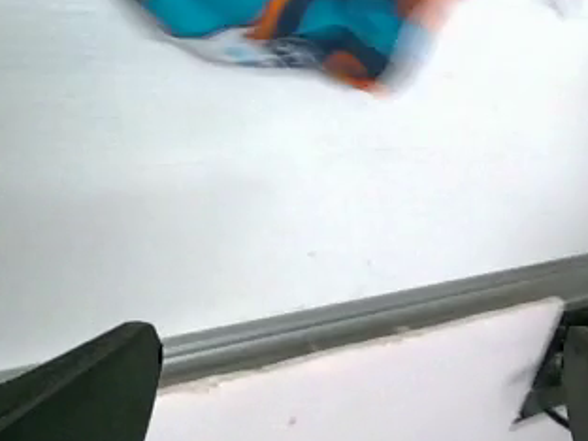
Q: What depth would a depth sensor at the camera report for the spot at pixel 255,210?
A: about 351 millimeters
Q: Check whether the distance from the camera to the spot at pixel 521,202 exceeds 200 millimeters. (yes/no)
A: yes
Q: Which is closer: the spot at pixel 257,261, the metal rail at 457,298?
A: the spot at pixel 257,261
